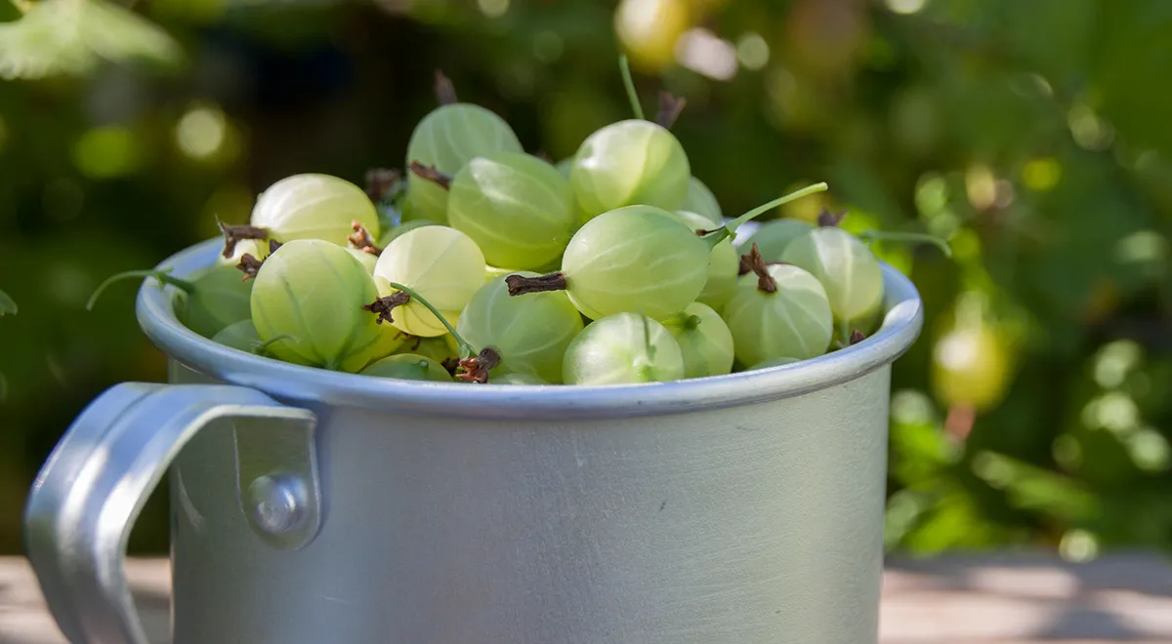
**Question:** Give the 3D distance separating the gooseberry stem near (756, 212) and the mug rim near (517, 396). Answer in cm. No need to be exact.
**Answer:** 5

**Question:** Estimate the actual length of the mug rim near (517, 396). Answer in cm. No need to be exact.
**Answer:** 8

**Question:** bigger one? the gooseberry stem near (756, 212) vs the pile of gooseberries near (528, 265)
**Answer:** pile of gooseberries

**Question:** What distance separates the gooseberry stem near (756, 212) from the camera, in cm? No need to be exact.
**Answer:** 23

